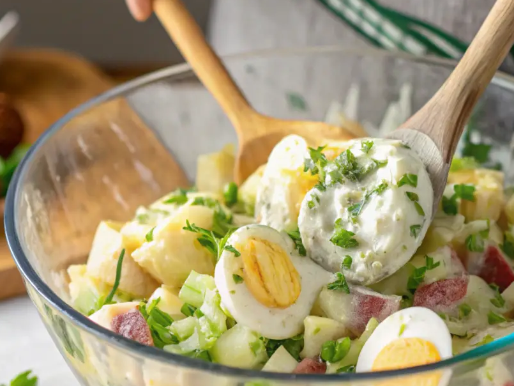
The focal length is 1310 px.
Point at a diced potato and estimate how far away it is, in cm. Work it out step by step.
Pixel: (177, 247)
Opposite edges: (156, 284), (207, 207)
Apparent span = sqrt((207 - 156)^2 + (284 - 207)^2) = 92 px
Actual span ≈ 4.0 cm
Depth = focal length * actual span / apparent span = 1310 * 4.0 / 92 = 57.0 cm
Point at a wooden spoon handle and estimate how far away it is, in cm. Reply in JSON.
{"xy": [198, 48], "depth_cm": 63.8}
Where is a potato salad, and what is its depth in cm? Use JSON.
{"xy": [334, 265], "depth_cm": 54.1}
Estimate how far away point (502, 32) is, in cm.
55.1
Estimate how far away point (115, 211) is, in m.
0.681
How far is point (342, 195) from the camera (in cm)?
54.1
